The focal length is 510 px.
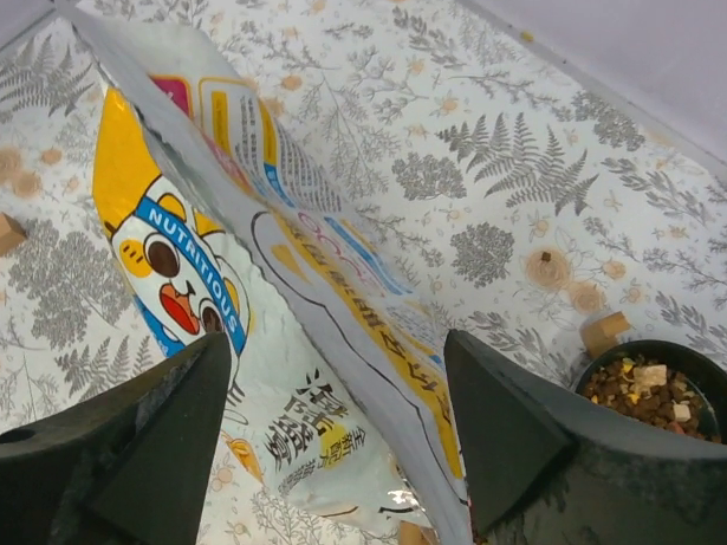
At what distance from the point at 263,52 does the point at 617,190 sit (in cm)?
39.0

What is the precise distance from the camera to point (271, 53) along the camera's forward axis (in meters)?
0.55

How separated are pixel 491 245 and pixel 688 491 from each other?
0.44 metres

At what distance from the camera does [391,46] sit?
0.55 m

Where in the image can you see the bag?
(188, 273)

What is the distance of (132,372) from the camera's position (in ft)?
1.47

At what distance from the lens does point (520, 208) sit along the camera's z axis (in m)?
0.49

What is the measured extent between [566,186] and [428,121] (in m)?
0.15

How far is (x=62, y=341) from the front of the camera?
458mm

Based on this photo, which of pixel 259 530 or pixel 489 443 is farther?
pixel 259 530

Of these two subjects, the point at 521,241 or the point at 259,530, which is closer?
the point at 259,530

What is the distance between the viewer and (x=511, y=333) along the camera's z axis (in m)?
0.45

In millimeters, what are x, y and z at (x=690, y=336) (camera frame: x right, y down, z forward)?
(279, 55, 445)

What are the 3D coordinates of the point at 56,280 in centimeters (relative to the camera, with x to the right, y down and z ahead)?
(-29.7, 0.8, 47.7)

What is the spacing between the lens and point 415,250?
1.565 ft

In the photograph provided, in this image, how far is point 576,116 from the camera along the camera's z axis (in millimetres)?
518

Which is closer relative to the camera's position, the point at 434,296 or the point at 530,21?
the point at 434,296

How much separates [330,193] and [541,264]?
0.21 meters
